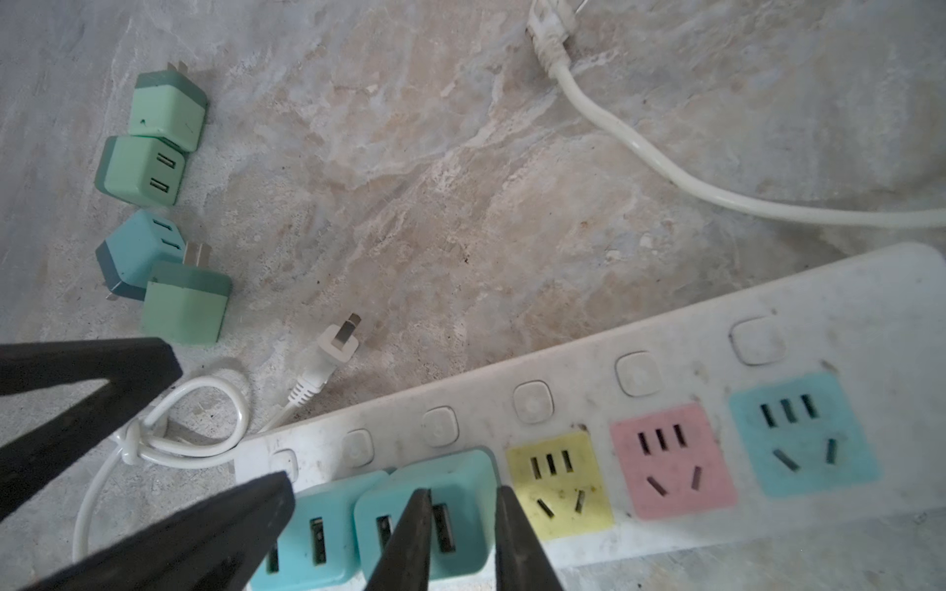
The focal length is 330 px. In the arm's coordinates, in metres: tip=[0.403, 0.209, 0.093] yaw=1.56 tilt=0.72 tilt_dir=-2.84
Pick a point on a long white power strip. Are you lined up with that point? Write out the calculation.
Long white power strip: pixel (852, 321)
Going straight down, the gripper lands at: (461, 502)
Error right in the image ≈ 0.132 m
Error up in the image ≈ 0.053 m
Image right, in the arm's axes = (cos(yaw), sin(yaw)) = (cos(1.56), sin(1.56)) = (0.011, 1.000)
Image up, in the arm's axes = (-sin(yaw), cos(yaw)) = (-1.000, 0.011)
Move = error right × image right + error up × image up = 0.132 × (0.011, 1.000) + 0.053 × (-1.000, 0.011) = (-0.052, 0.133) m
New position = tip + move = (0.403, 0.209) + (-0.052, 0.133) = (0.351, 0.342) m
Distance to move = √((-0.052)² + 0.133²) = 0.143 m
Lined up (within 0.02 m)? 0.143 ≥ 0.02, so no
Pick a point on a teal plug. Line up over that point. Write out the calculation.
Teal plug: pixel (146, 241)
Going straight down, the gripper lands at: (461, 502)
Error right in the image ≈ -0.234 m
Error up in the image ≈ 0.121 m
Image right, in the arm's axes = (cos(yaw), sin(yaw)) = (cos(1.56), sin(1.56)) = (0.011, 1.000)
Image up, in the arm's axes = (-sin(yaw), cos(yaw)) = (-1.000, 0.011)
Move = error right × image right + error up × image up = -0.234 × (0.011, 1.000) + 0.121 × (-1.000, 0.011) = (-0.124, -0.233) m
New position = tip + move = (0.403, 0.209) + (-0.124, -0.233) = (0.279, -0.024) m
Distance to move = √((-0.124)² + (-0.233)²) = 0.264 m
Lined up to begin with (within 0.02 m)? 0.264 ≥ 0.02, so no
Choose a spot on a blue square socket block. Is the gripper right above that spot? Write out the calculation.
Blue square socket block: pixel (799, 429)
Going straight down, the gripper lands at: (461, 502)
Error right in the image ≈ 0.112 m
Error up in the image ≈ 0.018 m
Image right, in the arm's axes = (cos(yaw), sin(yaw)) = (cos(1.56), sin(1.56)) = (0.011, 1.000)
Image up, in the arm's axes = (-sin(yaw), cos(yaw)) = (-1.000, 0.011)
Move = error right × image right + error up × image up = 0.112 × (0.011, 1.000) + 0.018 × (-1.000, 0.011) = (-0.017, 0.112) m
New position = tip + move = (0.403, 0.209) + (-0.017, 0.112) = (0.386, 0.321) m
Distance to move = √((-0.017)² + 0.112²) = 0.113 m
Lined up (within 0.02 m)? 0.113 ≥ 0.02, so no
